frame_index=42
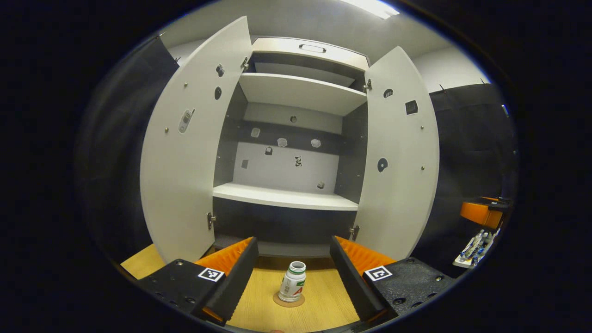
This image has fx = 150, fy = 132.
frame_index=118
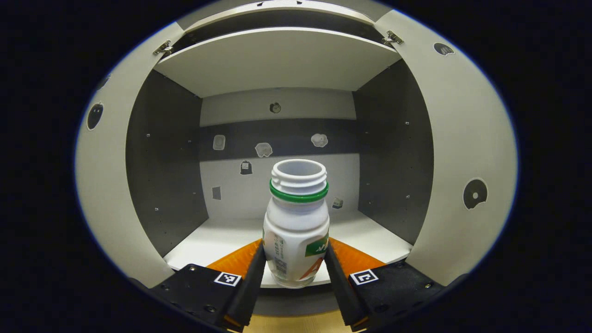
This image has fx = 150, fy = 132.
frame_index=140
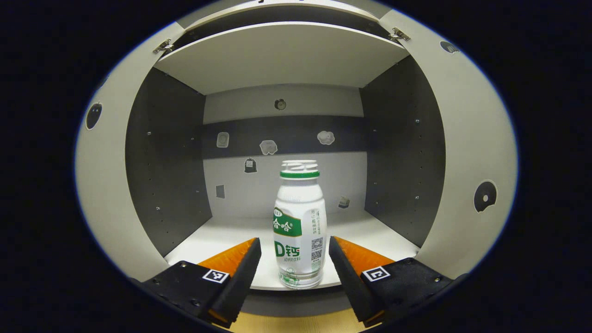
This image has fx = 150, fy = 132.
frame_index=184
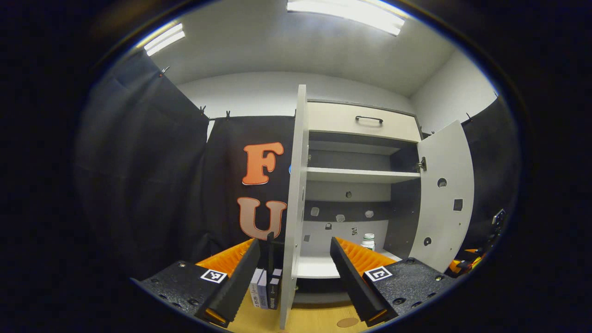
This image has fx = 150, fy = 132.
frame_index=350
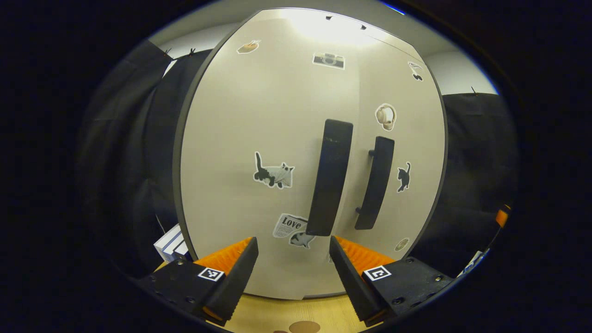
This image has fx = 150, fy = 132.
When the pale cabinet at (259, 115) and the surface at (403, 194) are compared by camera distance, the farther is the surface at (403, 194).
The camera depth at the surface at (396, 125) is 18.7 cm.
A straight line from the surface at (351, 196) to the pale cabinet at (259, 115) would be 17.8 cm long.
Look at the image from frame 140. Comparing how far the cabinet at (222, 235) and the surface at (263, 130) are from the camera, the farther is the surface at (263, 130).
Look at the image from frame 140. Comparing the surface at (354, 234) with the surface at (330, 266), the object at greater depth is the surface at (354, 234).
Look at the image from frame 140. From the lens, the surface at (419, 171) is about 20.2 cm away.
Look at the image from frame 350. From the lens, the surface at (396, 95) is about 17.8 cm away.
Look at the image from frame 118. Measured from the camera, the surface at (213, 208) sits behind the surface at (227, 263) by 31.6 cm.
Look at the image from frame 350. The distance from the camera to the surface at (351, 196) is 19.9 cm.
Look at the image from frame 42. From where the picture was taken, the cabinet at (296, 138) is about 67.7 cm away.
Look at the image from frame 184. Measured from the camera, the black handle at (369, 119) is 49.0 cm away.
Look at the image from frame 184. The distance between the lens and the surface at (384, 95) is 176.3 cm.
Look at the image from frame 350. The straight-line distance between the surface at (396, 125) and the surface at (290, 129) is 16.8 cm.
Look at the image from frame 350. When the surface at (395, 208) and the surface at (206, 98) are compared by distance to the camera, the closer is the surface at (206, 98).
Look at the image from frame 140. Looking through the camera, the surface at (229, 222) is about 37.2 cm away.
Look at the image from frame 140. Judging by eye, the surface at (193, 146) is 32.6 cm from the camera.
